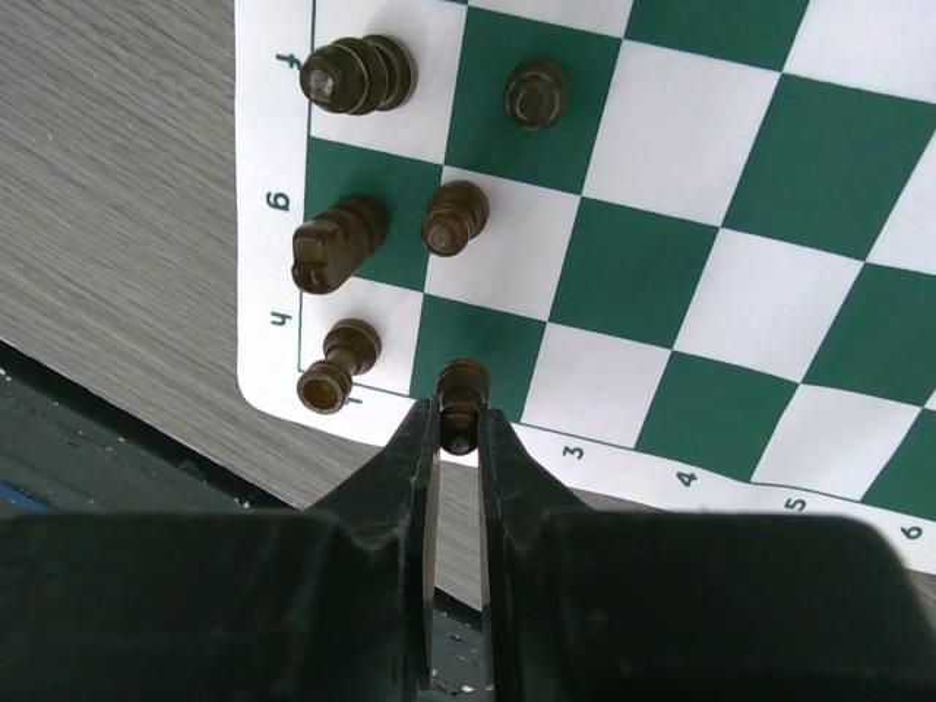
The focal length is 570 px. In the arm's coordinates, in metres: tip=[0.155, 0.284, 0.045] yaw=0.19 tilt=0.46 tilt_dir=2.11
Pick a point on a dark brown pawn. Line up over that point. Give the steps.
Dark brown pawn: pixel (459, 208)
Spot straight below the gripper: (466, 399)
Gap right in the image ≈ -0.001 m
Gap up in the image ≈ 0.052 m
Image right, in the arm's axes = (cos(yaw), sin(yaw)) = (cos(0.19), sin(0.19)) = (0.982, 0.189)
Image up, in the arm's axes = (-sin(yaw), cos(yaw)) = (-0.189, 0.982)
Move = gap right * image right + gap up * image up = -0.001 * (0.982, 0.189) + 0.052 * (-0.189, 0.982) = (-0.011, 0.051) m
New position = tip + move = (0.155, 0.284) + (-0.011, 0.051) = (0.144, 0.335) m
Length of the move = sqrt((-0.011)^2 + 0.051^2) = 0.052 m
Lined up before moving (within 0.02 m)? 0.052 >= 0.02, so no
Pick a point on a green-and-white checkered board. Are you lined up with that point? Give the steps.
Green-and-white checkered board: pixel (691, 296)
Spot straight below the gripper: (466, 399)
Gap right in the image ≈ 0.059 m
Gap up in the image ≈ 0.027 m
Image right, in the arm's axes = (cos(yaw), sin(yaw)) = (cos(0.19), sin(0.19)) = (0.982, 0.189)
Image up, in the arm's axes = (-sin(yaw), cos(yaw)) = (-0.189, 0.982)
Move = gap right * image right + gap up * image up = 0.059 * (0.982, 0.189) + 0.027 * (-0.189, 0.982) = (0.053, 0.038) m
New position = tip + move = (0.155, 0.284) + (0.053, 0.038) = (0.208, 0.322) m
Length of the move = sqrt(0.053^2 + 0.038^2) = 0.065 m
Lined up (within 0.02 m)? 0.065 >= 0.02, so no
